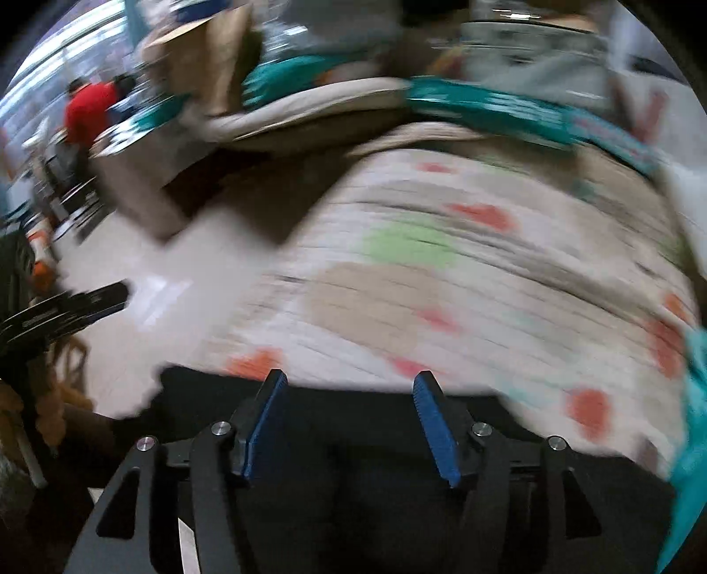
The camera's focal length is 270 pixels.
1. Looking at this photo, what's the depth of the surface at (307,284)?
0.269 meters
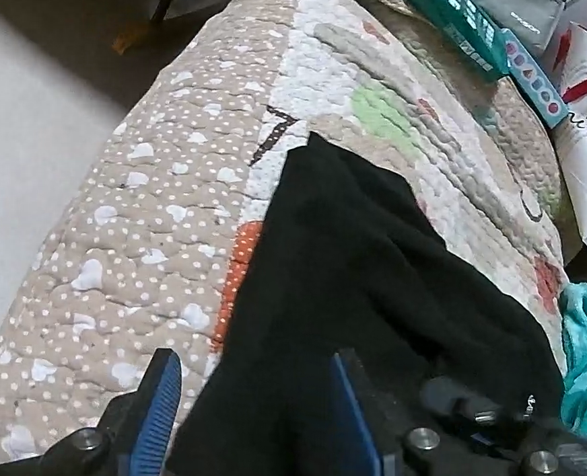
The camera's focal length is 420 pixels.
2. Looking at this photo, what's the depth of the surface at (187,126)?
0.258 meters
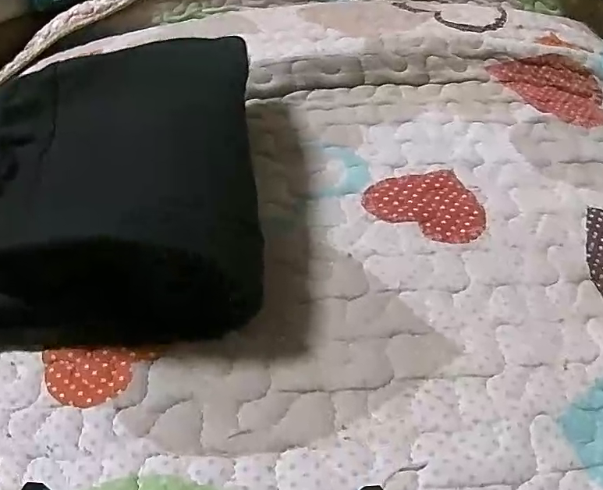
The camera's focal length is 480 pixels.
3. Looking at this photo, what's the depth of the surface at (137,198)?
0.167 meters
